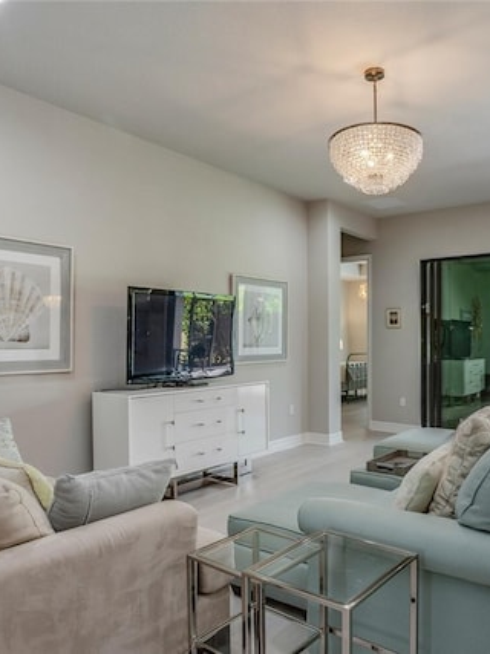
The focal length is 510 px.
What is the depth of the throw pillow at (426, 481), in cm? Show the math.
Edge pixels: (446, 441), (416, 512)
True size ≈ 27.5 cm
Apparent size = √((446 - 416)² + (512 - 441)²) = 77 px
Depth = focal length · true size / apparent size = 510 · 27.5 / 77 = 182.1 cm
